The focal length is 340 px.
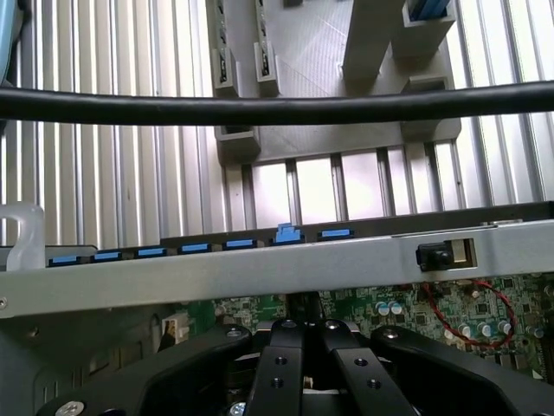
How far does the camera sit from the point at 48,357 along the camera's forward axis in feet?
0.516

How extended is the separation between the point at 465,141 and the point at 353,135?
3.72 inches

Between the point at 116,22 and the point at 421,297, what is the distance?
0.376 m

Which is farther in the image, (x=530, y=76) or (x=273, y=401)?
(x=530, y=76)

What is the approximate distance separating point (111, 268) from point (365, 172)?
0.223 metres

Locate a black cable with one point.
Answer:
(278, 106)

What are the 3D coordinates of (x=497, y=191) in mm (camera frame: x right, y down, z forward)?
(183, -17, 280)

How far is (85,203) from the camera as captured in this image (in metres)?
0.316

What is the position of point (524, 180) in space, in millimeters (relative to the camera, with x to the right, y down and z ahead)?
(205, -26, 279)

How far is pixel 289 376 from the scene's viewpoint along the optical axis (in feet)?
0.270

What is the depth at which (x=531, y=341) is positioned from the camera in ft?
0.805

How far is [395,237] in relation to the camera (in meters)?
0.119

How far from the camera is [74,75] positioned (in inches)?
13.02

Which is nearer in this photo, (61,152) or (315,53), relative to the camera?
(315,53)

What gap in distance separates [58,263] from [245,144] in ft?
0.535

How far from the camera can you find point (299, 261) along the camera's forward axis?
12.0 cm

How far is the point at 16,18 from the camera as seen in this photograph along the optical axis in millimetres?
331

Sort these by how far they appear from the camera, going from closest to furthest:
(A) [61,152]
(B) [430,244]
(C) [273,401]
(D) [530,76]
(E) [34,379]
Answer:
(C) [273,401] < (B) [430,244] < (E) [34,379] < (D) [530,76] < (A) [61,152]
